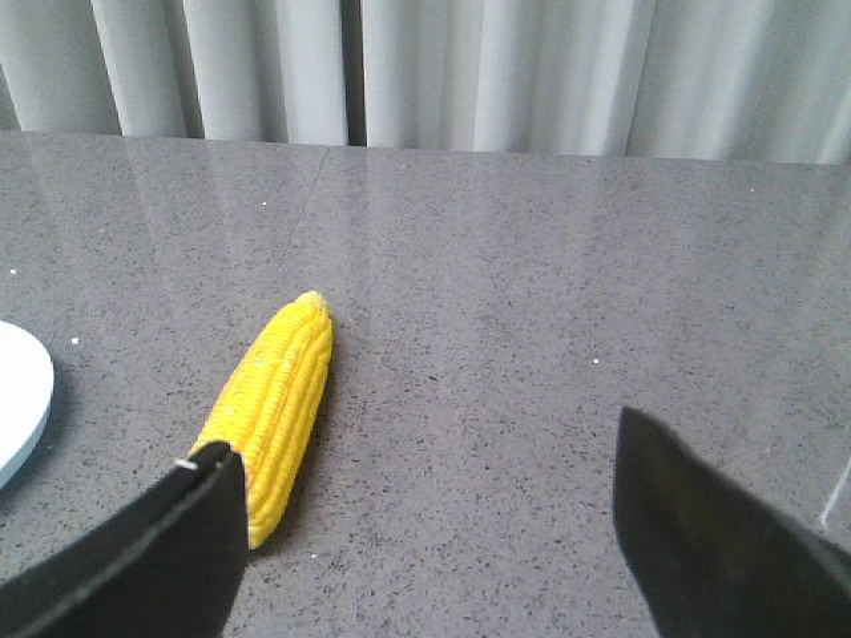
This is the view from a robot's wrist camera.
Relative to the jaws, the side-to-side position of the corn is 8.0cm left.
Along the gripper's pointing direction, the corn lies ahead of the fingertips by 17.7cm.
